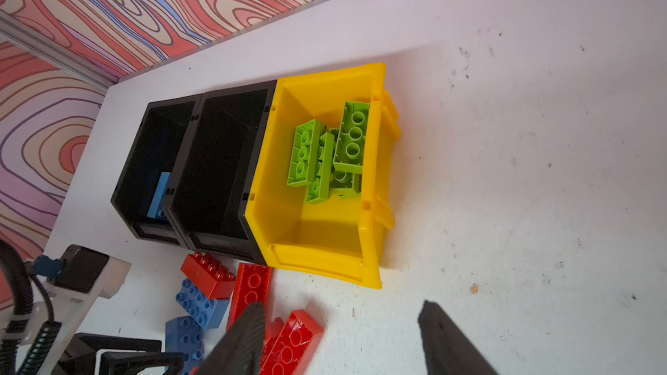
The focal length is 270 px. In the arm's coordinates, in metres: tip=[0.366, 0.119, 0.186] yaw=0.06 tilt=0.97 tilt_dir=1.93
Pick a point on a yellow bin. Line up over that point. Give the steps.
Yellow bin: pixel (290, 222)
Going straight down, the gripper lands at: (425, 310)
Gap right in the picture ≈ -0.127 m
Gap up in the picture ≈ 0.077 m
Picture right, in the arm's axes = (cos(yaw), sin(yaw)) = (cos(0.06), sin(0.06)) = (0.998, 0.060)
Picture up, in the arm's axes = (-sin(yaw), cos(yaw)) = (-0.060, 0.998)
Move = gap right × picture right + gap up × picture up = -0.127 × (0.998, 0.060) + 0.077 × (-0.060, 0.998) = (-0.131, 0.069) m
New position = tip + move = (0.366, 0.119) + (-0.131, 0.069) = (0.235, 0.188) m
Length of the move = √((-0.131)² + 0.069²) = 0.148 m
Lined up already (within 0.02 m)? 0.148 ≥ 0.02, so no
